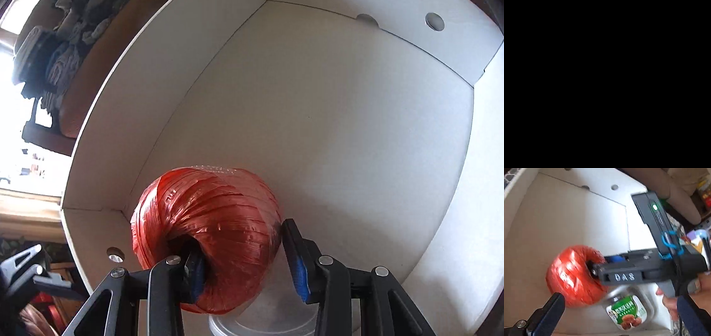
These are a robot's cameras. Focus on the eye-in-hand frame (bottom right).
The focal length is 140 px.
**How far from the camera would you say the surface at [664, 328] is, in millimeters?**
234 millimeters.

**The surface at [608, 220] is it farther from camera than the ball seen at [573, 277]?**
Yep.

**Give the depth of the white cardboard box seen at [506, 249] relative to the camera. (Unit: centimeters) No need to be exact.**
21 centimeters.

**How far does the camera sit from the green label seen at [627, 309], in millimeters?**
230 millimeters.

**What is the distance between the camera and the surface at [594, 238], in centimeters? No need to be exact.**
35 centimeters.

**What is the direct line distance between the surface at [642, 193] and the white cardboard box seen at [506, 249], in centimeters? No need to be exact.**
24 centimeters.

